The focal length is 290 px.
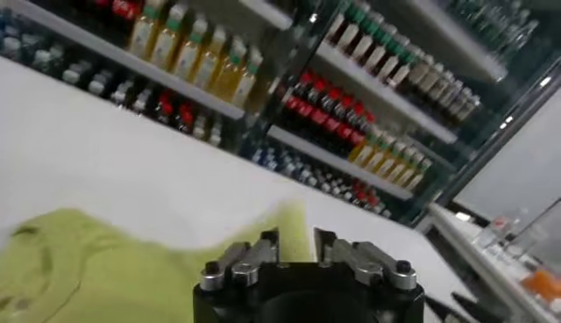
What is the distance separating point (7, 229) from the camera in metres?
0.248

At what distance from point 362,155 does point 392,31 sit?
0.521 meters

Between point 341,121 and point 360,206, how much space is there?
48.0 centimetres

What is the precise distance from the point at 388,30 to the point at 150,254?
1124mm

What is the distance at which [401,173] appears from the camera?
56.09 inches

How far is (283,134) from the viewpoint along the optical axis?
1.140 meters

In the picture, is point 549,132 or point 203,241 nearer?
point 203,241

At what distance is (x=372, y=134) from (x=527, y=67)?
0.752m

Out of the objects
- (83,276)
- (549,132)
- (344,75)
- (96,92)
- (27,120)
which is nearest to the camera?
(83,276)

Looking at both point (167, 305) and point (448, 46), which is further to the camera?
point (448, 46)

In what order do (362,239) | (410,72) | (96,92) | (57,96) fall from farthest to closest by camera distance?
(410,72), (96,92), (362,239), (57,96)

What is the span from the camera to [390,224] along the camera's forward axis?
0.785 metres

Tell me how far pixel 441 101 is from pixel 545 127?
5.876 ft

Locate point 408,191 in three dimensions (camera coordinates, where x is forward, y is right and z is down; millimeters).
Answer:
(1471, 650, 132)

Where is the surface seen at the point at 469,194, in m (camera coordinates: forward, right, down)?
(2.580, 1.698, 0.256)

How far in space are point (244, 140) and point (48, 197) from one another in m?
0.765

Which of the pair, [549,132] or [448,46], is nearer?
[448,46]

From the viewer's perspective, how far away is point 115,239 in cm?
29.6

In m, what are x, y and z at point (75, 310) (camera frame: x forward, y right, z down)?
(0.224, -0.160, 0.113)

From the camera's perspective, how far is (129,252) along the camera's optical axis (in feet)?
0.958

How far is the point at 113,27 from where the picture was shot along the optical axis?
0.877 meters

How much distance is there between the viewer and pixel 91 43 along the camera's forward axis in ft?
2.806

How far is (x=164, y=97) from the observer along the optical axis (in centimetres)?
106.6
